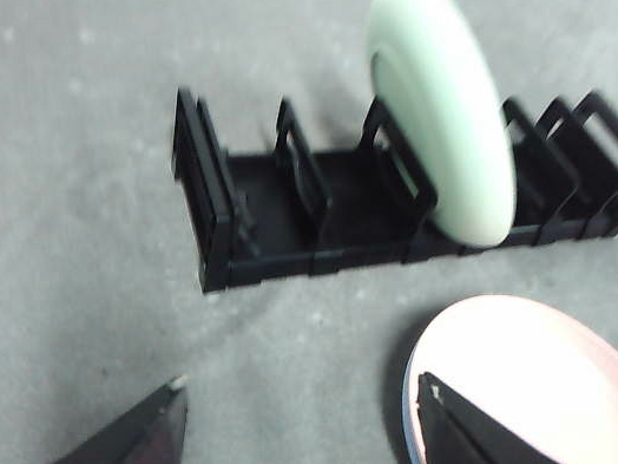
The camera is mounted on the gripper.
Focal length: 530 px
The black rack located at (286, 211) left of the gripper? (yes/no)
Yes
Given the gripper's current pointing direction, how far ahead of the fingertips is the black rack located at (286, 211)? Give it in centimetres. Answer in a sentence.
Depth-wise, along the approach, the black rack located at (286, 211) lies in front of the fingers by 30.7 cm.
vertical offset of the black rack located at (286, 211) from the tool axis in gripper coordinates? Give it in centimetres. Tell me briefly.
The gripper should go 4.0 cm down.
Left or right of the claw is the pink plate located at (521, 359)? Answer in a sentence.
The lateral correction needed for the pink plate located at (521, 359) is to the right.
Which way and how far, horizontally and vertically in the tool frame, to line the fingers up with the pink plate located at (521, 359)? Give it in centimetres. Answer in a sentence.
It's 16.0 cm right and 13.5 cm down in the gripper's frame.
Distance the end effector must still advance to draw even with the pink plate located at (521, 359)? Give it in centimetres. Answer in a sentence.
Projected onto the approach axis, the distance from the fingertips to the pink plate located at (521, 359) comes to 24.2 cm.
